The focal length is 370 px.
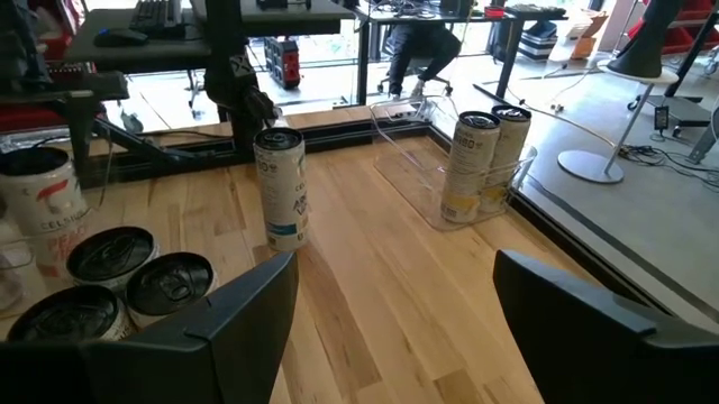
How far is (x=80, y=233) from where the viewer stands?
376 mm

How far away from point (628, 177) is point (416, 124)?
2329 mm

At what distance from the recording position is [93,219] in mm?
518

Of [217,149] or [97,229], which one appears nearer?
[97,229]

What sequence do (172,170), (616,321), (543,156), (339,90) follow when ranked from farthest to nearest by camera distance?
1. (339,90)
2. (543,156)
3. (172,170)
4. (616,321)

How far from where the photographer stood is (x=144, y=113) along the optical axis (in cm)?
259.6

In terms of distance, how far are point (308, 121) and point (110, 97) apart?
44.9cm

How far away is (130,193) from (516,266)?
63.1 centimetres

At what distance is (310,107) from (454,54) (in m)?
1.20

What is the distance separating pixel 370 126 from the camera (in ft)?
2.56

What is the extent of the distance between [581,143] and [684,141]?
90.1 centimetres

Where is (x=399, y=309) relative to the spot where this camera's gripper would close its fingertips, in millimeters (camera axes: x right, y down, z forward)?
(28, 106, 315)

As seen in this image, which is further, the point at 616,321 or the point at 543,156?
the point at 543,156

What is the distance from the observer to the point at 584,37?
177.05 inches

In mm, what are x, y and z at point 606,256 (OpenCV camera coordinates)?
(324, 74, 491)

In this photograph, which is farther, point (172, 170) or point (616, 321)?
point (172, 170)

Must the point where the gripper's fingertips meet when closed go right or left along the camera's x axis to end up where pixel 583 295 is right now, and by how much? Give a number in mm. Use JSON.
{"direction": "right", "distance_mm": 34}

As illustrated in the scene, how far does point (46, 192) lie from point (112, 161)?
303mm

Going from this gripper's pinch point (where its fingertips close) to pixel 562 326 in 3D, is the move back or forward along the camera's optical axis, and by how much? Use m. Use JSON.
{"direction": "back", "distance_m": 0.034}

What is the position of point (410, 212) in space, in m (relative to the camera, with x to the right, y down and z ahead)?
(0.069, 0.017, 0.572)

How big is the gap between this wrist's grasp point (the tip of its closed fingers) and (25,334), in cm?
23.4

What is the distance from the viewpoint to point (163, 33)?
1.04m

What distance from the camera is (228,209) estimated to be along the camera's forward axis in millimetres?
554

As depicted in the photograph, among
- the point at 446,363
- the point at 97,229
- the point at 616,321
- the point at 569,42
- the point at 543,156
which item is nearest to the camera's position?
the point at 616,321

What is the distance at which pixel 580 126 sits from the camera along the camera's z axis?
9.914 feet

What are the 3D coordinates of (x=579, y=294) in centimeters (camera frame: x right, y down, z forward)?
(4.4, 1.9, 7.5)

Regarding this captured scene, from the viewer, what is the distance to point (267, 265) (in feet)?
0.31
